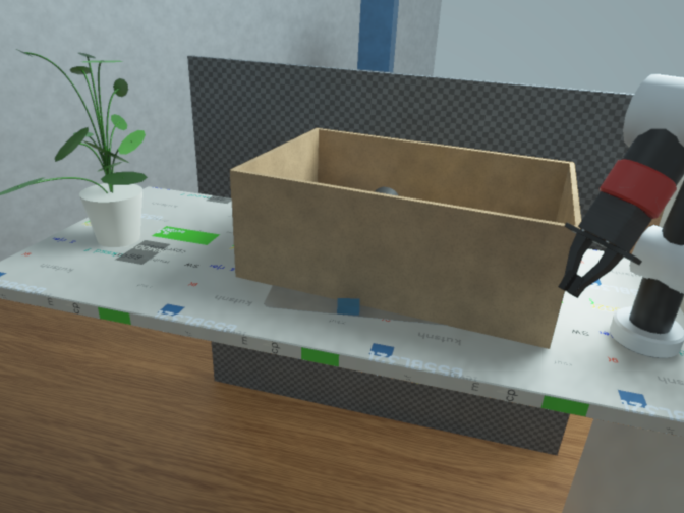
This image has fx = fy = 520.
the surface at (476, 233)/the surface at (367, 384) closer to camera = the surface at (476, 233)
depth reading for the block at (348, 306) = 0.925 meters
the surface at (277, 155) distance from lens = 1.091 meters
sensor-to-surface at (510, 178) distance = 1.156 meters
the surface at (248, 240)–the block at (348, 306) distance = 0.234 meters
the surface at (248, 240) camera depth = 0.993 meters
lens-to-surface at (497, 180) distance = 1.168 meters
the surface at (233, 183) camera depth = 0.953 meters
